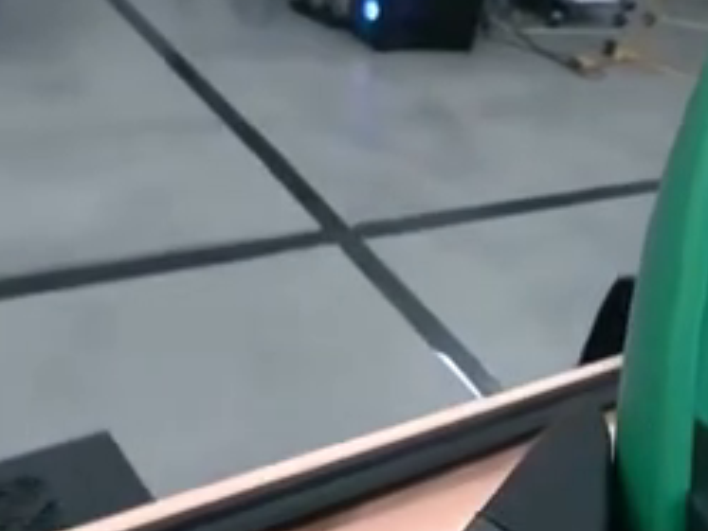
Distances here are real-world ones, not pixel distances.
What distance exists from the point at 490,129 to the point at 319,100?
1.864ft

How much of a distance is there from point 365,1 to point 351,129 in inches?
31.70

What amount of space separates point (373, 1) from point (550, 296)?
63.89 inches

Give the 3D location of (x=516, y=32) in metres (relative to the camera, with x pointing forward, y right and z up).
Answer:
(3.888, 0.695, 0.995)

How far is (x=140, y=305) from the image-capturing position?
80.00 inches

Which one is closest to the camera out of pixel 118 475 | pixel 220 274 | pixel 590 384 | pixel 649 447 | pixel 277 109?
pixel 649 447

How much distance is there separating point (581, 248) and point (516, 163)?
50.1 centimetres

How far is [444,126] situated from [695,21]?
2334mm

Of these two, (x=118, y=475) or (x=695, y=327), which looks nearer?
(x=695, y=327)

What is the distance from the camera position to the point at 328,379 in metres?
1.913

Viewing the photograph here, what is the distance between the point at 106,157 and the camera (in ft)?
8.304

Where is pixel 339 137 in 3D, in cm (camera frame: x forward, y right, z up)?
(286.1, -3.0, 38.7)

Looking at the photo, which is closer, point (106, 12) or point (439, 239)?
point (439, 239)

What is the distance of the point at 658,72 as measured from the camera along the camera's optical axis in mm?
3963

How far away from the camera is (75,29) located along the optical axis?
318.2cm

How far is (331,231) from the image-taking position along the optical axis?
241.0cm

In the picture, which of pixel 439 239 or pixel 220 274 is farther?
pixel 439 239

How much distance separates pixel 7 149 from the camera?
249.5 centimetres

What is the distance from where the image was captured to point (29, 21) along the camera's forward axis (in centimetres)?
318.0

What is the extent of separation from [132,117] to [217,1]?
43.67 inches

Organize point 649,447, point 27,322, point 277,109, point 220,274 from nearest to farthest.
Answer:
point 649,447 < point 27,322 < point 220,274 < point 277,109

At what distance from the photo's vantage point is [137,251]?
220.4 centimetres

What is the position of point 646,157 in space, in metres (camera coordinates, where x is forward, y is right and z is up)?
(3.141, 1.034, 0.384)
